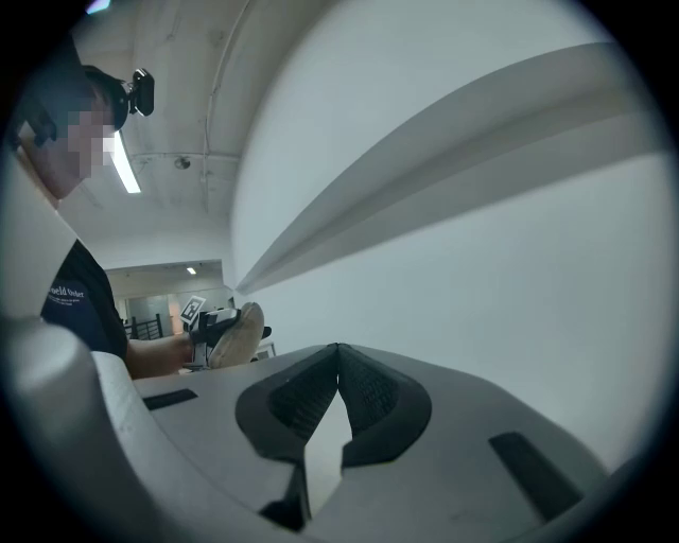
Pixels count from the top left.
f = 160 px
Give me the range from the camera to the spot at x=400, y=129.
It's 256 millimetres away.
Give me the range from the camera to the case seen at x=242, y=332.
It's 252 millimetres away.
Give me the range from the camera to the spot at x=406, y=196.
It's 449 millimetres away.
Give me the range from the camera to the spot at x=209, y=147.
It's 1425 millimetres away.
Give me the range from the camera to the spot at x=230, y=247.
It's 2892 millimetres away.
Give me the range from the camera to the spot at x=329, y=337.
It's 830 millimetres away.
